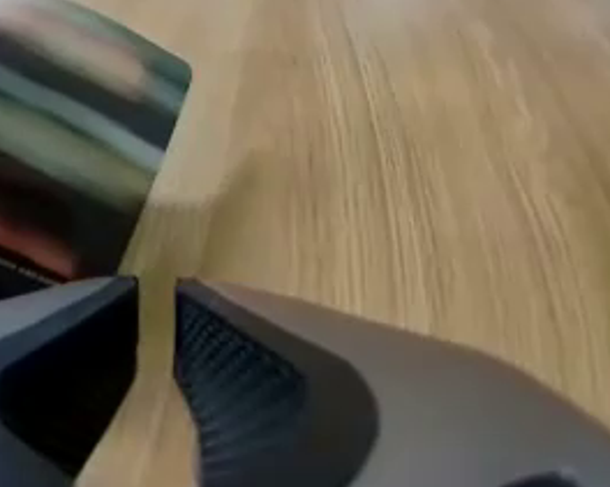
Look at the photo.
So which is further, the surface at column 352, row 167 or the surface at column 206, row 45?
surface at column 206, row 45
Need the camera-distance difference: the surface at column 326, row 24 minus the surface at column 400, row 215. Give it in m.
0.076
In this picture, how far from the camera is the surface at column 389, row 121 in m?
0.237
